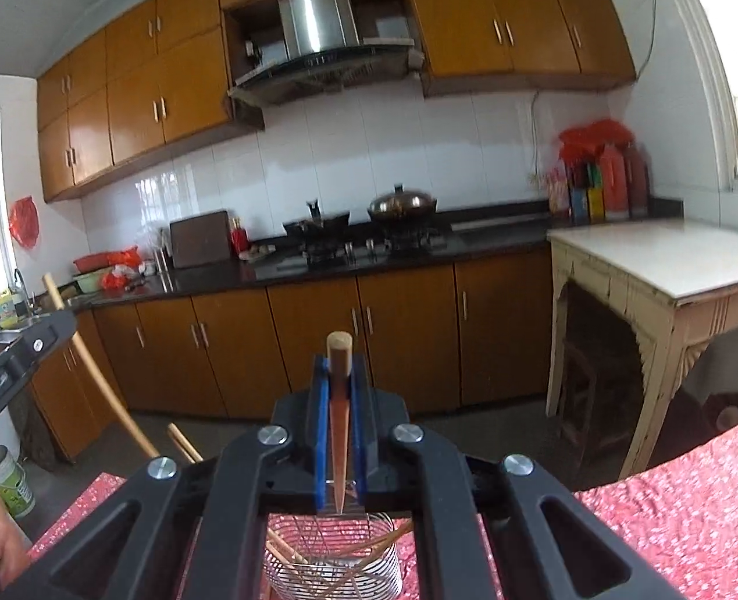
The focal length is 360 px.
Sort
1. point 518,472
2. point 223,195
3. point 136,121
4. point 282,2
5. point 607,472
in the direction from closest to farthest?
point 518,472
point 607,472
point 282,2
point 136,121
point 223,195

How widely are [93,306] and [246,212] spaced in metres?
1.02

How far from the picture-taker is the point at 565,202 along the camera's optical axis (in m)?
1.57

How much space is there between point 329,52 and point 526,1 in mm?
952

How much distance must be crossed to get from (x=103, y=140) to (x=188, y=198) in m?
0.65

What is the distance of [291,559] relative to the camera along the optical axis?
0.29 m

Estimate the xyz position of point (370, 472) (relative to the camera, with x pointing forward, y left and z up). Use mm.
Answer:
(74, -1, -39)

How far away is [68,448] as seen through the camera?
119.4 cm

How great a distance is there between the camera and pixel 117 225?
195.3 cm

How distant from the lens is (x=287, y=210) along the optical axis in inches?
71.75

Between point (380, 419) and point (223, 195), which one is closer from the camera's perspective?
point (380, 419)

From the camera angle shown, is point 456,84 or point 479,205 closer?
point 456,84

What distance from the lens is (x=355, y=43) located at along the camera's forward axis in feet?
3.79

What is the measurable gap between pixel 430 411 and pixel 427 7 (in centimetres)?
175.5

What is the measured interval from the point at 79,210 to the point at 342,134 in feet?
6.57

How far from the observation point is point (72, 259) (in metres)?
1.86

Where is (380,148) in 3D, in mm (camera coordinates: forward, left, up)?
(1686, -68, 759)

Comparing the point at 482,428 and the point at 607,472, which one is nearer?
the point at 607,472

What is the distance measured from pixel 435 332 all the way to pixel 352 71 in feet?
3.85

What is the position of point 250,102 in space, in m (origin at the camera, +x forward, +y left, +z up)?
(1.466, 0.557, 0.952)

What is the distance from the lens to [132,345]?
5.080 feet

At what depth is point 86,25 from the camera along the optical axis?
117.9 centimetres

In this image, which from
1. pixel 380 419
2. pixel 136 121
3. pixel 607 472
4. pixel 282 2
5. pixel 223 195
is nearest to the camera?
pixel 380 419
